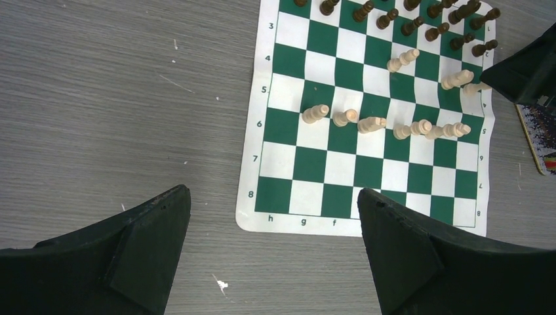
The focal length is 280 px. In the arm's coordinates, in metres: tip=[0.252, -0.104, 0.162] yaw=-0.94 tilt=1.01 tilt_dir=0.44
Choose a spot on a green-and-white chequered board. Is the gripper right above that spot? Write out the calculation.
Green-and-white chequered board: at (323, 55)
Where the gripper would land: (233, 191)
Gap right in the picture ≈ 0.098 m
Gap up in the picture ≈ 0.153 m
Picture right, in the arm's axes = (cos(yaw), sin(yaw)) = (cos(-0.94), sin(-0.94)) = (0.590, -0.808)
Picture up, in the arm's axes = (-sin(yaw), cos(yaw)) = (0.808, 0.590)
Move = gap right × picture right + gap up × picture up = 0.098 × (0.590, -0.808) + 0.153 × (0.808, 0.590) = (0.181, 0.011) m
Goal = tip + move = (0.252, -0.104) + (0.181, 0.011) = (0.433, -0.093) m
Distance to move = √(0.181² + 0.011²) = 0.181 m
Lined up (within 0.02 m)? 0.181 ≥ 0.02, so no
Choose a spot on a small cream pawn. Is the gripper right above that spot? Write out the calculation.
Small cream pawn: at (315, 113)
Where the gripper would land: (233, 191)
Gap right in the picture ≈ 0.077 m
Gap up in the picture ≈ 0.079 m
Picture right, in the arm's axes = (cos(yaw), sin(yaw)) = (cos(-0.94), sin(-0.94)) = (0.590, -0.808)
Picture up, in the arm's axes = (-sin(yaw), cos(yaw)) = (0.808, 0.590)
Move = gap right × picture right + gap up × picture up = 0.077 × (0.590, -0.808) + 0.079 × (0.808, 0.590) = (0.109, -0.016) m
Goal = tip + move = (0.252, -0.104) + (0.109, -0.016) = (0.361, -0.120) m
Distance to move = √(0.109² + (-0.016)²) = 0.110 m
Lined up (within 0.02 m)? 0.110 ≥ 0.02, so no
